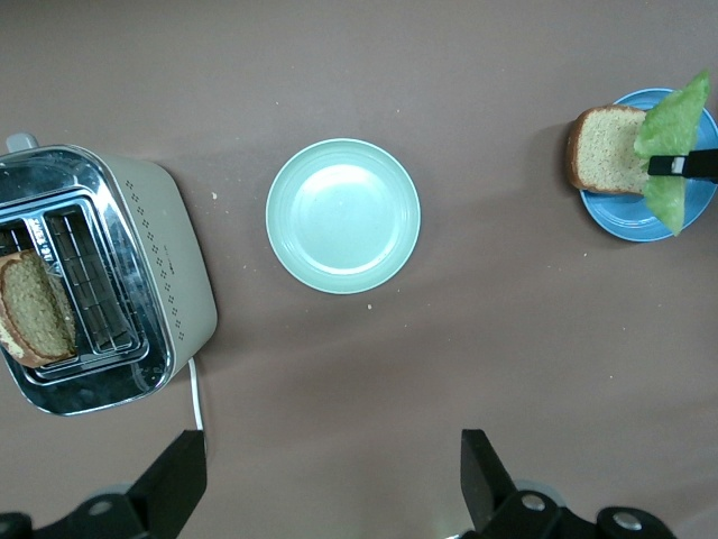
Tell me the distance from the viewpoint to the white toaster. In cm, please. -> 39.4 cm
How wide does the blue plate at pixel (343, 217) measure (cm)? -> 19.9 cm
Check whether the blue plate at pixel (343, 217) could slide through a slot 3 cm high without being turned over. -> Yes
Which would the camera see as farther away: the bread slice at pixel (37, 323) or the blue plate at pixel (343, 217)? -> The blue plate
